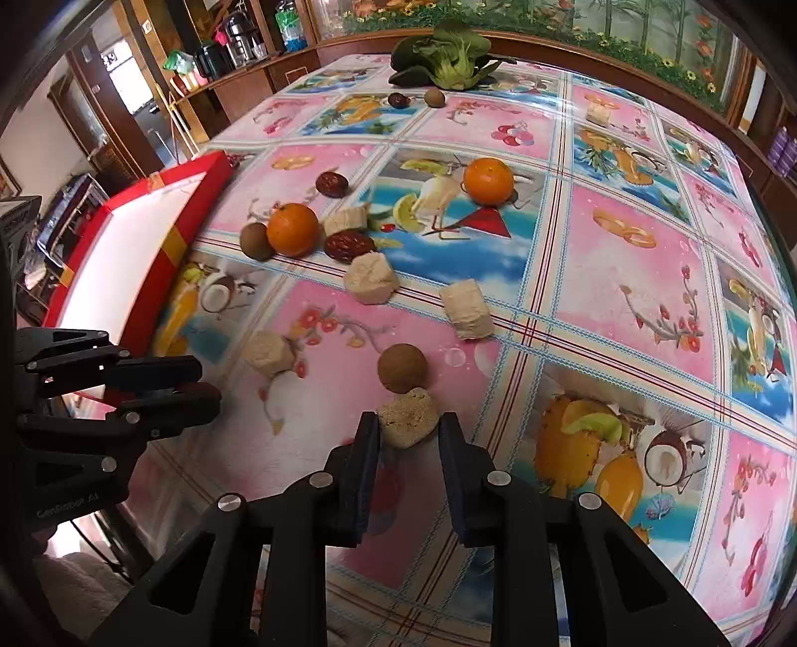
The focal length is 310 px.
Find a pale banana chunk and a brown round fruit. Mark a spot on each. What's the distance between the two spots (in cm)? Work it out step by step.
Pale banana chunk: at (407, 417), depth ≈ 12.5 cm
Brown round fruit: at (401, 367), depth ≈ 12.6 cm
Gap in the image plane ≈ 2.1 cm
Depth gap = 12.6 - 12.5 = 0.1 cm
Straight-line distance = √(gap in the image plane² + depth gap²) = √(2.1² + 0.1²) = 2.1 cm
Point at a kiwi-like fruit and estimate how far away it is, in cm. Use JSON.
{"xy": [255, 240], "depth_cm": 17.1}
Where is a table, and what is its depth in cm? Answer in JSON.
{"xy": [623, 259], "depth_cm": 15.7}
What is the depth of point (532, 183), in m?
0.19
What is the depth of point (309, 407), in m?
0.14
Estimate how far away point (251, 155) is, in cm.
26.8
